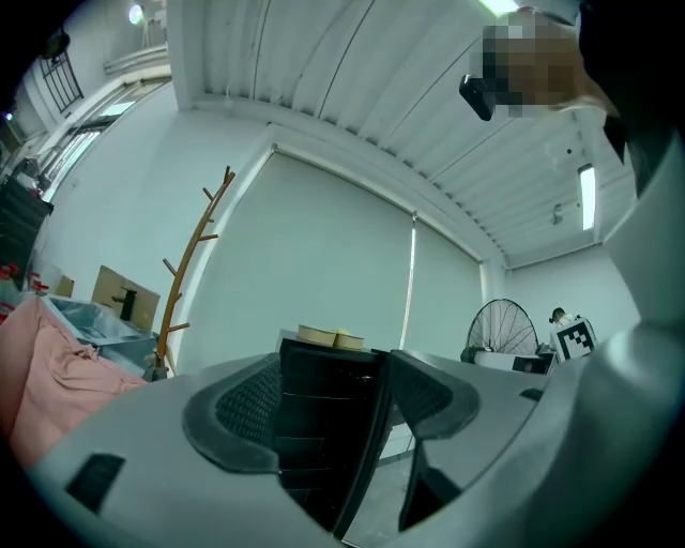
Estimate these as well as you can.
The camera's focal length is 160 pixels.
From the surface at (443, 288), how far is the surface at (195, 204)?
=> Approx. 2.43 m
What's the camera depth reading for the surface at (202, 272)?
=> Approx. 0.89 m
Between the surface at (195, 204) and the surface at (321, 229), which is further from where the shot was taken?
=> The surface at (321, 229)
I'm wondering how far the surface at (321, 229) is from the surface at (407, 258).
=> Approx. 0.91 m
